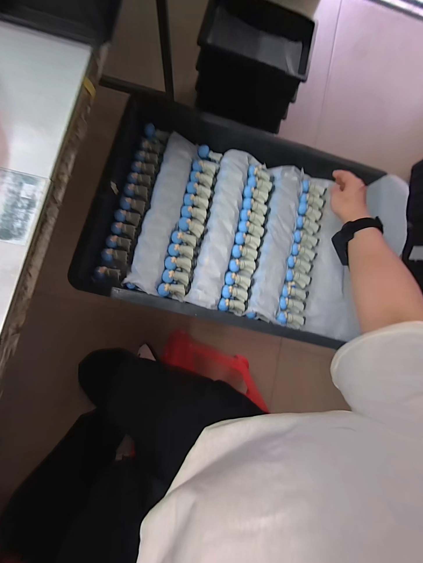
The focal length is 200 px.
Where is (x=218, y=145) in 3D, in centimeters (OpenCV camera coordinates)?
(1.7, -31.8, 47.9)

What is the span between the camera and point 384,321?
26.9 centimetres

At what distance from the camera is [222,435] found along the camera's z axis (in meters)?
0.289

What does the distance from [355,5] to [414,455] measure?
243.7cm

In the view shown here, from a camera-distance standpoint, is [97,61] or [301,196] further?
[301,196]

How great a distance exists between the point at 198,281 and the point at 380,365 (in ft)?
1.001

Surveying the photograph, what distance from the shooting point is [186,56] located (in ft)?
3.499

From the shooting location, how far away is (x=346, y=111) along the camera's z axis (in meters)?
1.549

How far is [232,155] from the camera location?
0.468 metres

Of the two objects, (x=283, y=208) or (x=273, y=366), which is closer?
(x=283, y=208)

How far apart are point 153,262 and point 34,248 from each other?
0.643 feet

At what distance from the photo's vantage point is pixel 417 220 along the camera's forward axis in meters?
1.081

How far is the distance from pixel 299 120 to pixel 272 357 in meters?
1.373

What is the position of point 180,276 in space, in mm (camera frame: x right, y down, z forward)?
(-65, -11, 421)

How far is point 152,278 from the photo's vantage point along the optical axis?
404 millimetres

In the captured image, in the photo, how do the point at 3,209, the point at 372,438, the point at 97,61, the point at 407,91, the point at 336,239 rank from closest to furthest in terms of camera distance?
the point at 372,438
the point at 3,209
the point at 97,61
the point at 336,239
the point at 407,91

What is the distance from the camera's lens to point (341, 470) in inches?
5.81

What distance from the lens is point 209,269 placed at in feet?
1.403

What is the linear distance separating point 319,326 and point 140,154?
0.557 meters

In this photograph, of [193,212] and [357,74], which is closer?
[193,212]

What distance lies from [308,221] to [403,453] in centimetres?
43.3

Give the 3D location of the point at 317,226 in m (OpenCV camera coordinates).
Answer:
(0.245, -0.126, 0.471)

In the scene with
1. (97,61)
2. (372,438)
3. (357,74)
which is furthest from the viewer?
(357,74)
